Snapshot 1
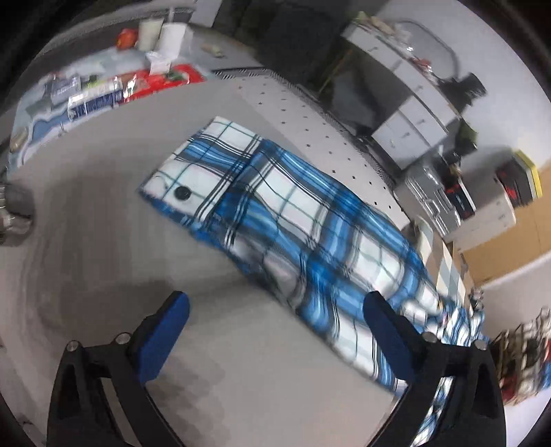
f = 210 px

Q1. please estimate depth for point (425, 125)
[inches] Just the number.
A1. 38.6

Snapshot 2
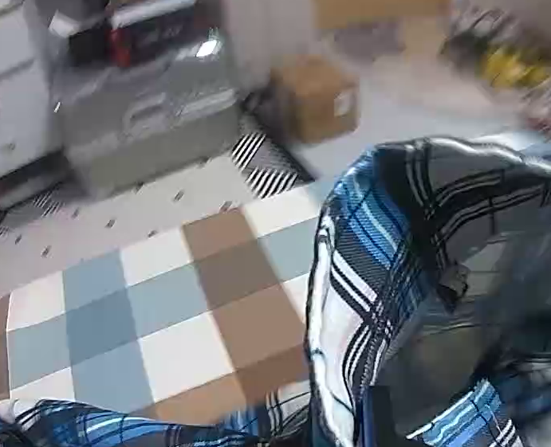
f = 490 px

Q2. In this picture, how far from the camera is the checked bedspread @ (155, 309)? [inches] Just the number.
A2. 16.4

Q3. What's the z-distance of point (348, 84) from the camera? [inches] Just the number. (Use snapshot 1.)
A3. 46.1

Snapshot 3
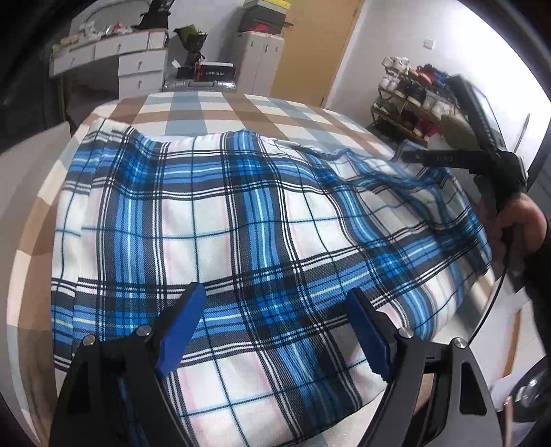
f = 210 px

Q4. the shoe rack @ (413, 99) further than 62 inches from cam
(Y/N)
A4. N

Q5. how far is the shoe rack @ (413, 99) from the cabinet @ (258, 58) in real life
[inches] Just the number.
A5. 41.4

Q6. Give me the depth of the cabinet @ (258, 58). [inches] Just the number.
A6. 41.7

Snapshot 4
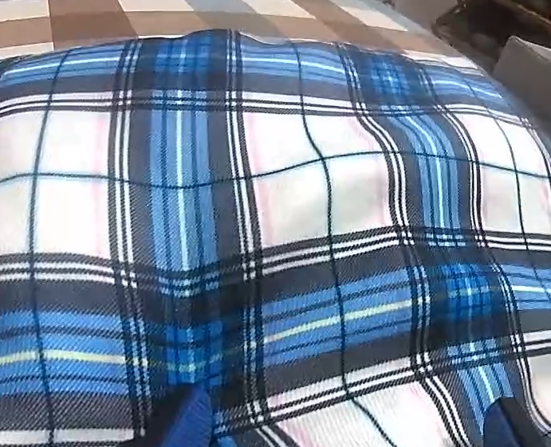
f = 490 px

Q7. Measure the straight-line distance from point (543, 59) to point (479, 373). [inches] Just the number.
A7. 16.3

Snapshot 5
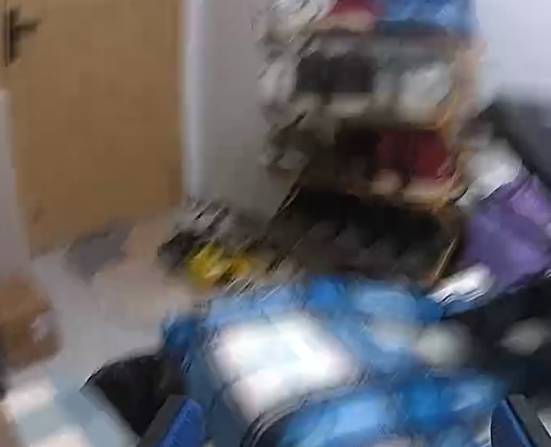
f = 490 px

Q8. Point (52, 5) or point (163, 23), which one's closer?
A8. point (52, 5)

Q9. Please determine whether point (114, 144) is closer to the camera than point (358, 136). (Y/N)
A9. N

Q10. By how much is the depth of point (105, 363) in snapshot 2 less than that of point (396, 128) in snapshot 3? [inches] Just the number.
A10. 32.9

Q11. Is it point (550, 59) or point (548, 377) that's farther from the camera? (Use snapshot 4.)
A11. point (550, 59)

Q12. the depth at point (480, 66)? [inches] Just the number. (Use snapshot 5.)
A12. 44.3

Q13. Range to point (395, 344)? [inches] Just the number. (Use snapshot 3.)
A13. 2.6

